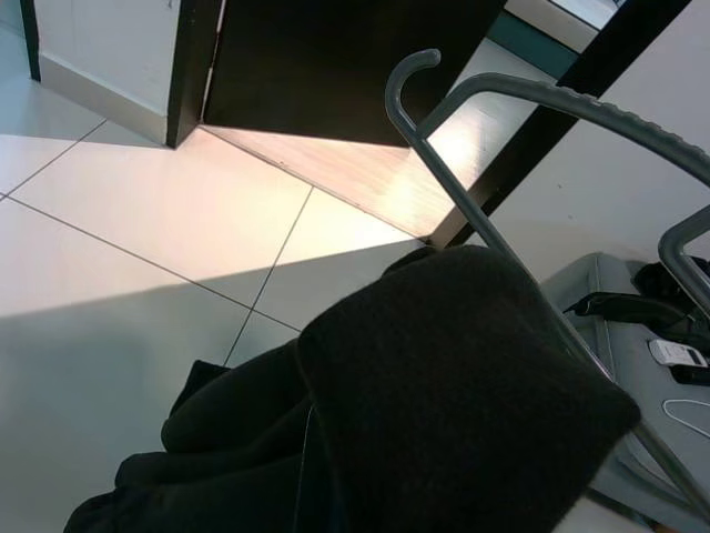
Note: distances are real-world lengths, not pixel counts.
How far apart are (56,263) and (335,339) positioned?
1030mm

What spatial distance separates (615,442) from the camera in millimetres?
77

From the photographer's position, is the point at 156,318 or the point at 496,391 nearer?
the point at 496,391

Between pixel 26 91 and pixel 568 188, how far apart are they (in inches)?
52.26

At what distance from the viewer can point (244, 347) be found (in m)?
0.984

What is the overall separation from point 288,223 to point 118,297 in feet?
1.518

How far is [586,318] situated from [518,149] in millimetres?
422

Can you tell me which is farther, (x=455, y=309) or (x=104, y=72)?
(x=104, y=72)

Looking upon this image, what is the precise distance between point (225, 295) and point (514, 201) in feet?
2.412

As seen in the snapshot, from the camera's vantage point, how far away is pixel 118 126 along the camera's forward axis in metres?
1.159

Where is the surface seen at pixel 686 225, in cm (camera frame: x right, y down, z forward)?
(15.8, -1.9, 21.7)

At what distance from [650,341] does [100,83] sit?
141.2cm

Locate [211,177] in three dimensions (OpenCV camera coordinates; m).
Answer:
(-0.388, -0.236, 1.210)

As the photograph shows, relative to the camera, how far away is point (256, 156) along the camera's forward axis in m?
1.307

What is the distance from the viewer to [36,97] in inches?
43.68

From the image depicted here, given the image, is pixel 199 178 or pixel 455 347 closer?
pixel 455 347

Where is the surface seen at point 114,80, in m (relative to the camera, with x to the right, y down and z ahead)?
(-0.606, -0.464, 1.135)

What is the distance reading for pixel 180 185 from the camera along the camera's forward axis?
3.789 feet

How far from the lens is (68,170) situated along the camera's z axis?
40.78 inches

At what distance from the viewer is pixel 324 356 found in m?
0.082

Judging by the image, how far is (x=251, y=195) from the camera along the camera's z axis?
1.236m
